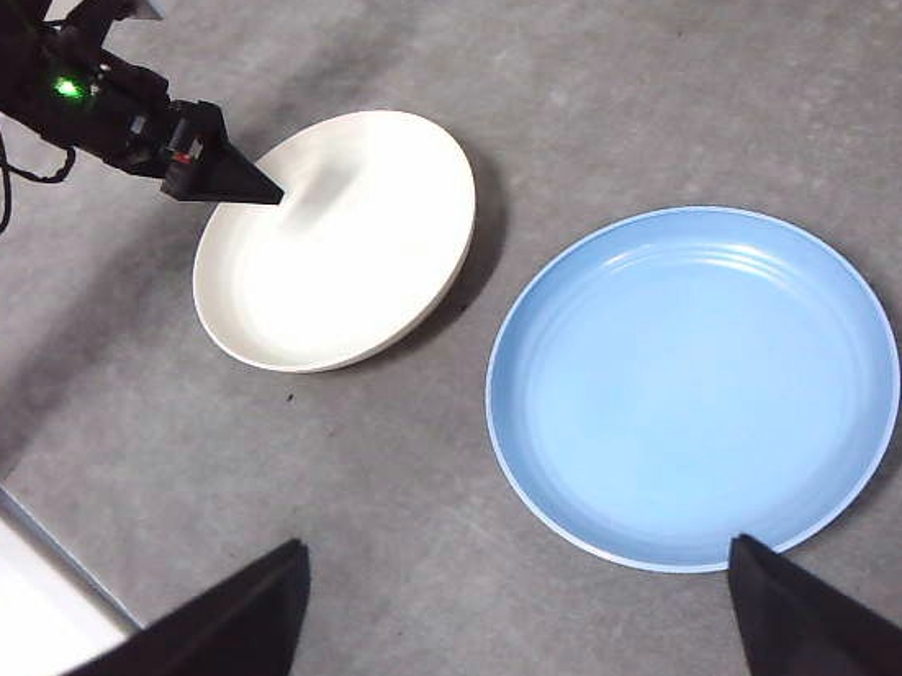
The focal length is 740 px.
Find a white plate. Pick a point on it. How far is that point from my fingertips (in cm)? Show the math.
Where the fingertips would meet: at (524, 561), depth ~ 12.3 cm
White plate: at (315, 280), depth ~ 49.0 cm
Ahead = object depth - fingertip depth = 49.0 - 12.3 = 36.7 cm
Right of the fingertips ~ -13.6 cm
Down from the fingertips ~ -9.8 cm
Distance = sqrt(ahead**2 + right**2 + down**2) = sqrt(36.7**2 + (-13.6)**2 + (-9.8)**2) = 40.3 cm
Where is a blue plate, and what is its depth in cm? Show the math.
Pixel: (693, 374)
Edge pixels: (487, 389), (899, 389)
Size in the image = 899 - 487 = 412 px
Physical size ~ 19.8 cm
Depth = focal length * physical size / size in the image = 740 * 19.8 / 412 = 35.6 cm
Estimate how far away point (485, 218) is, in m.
0.477
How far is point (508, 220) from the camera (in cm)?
47.1
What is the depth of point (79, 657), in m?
0.421
